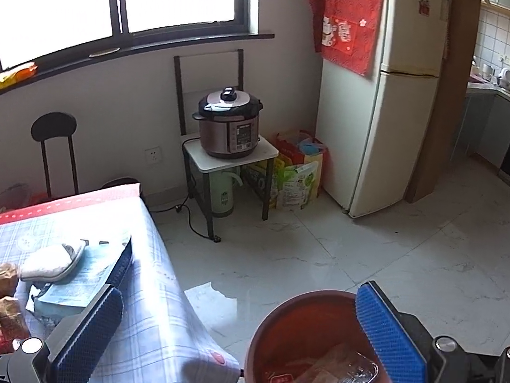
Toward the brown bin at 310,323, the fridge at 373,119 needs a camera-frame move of 511 mm left, 604 mm down and 746 mm back.
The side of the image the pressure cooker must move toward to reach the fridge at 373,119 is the right.
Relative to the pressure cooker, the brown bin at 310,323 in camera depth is closer.
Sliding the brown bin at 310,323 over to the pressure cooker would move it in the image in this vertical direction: up.
